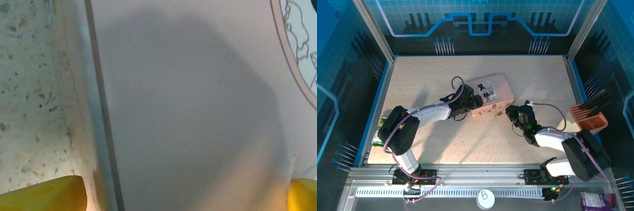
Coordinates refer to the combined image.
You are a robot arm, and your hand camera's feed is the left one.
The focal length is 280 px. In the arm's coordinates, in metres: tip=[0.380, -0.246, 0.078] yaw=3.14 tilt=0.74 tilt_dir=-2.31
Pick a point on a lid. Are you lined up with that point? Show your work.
Lid: pixel (189, 26)
Going straight down, the gripper lands at: (185, 192)
Offset right in the picture ≈ -0.010 m
Offset up in the picture ≈ 0.050 m
Picture right, in the arm's axes = (cos(yaw), sin(yaw)) = (cos(3.14), sin(3.14)) = (-1.000, 0.002)
Picture up, in the arm's axes = (-sin(yaw), cos(yaw)) = (-0.002, -1.000)
Move = offset right × picture right + offset up × picture up = -0.010 × (-1.000, 0.002) + 0.050 × (-0.002, -1.000) = (0.010, -0.050) m
New position = tip + move = (0.380, -0.246) + (0.010, -0.050) = (0.390, -0.296) m
Length of the move = √(0.010² + (-0.050)²) = 0.051 m
Lined up (within 0.02 m)? 0.051 ≥ 0.02, so no
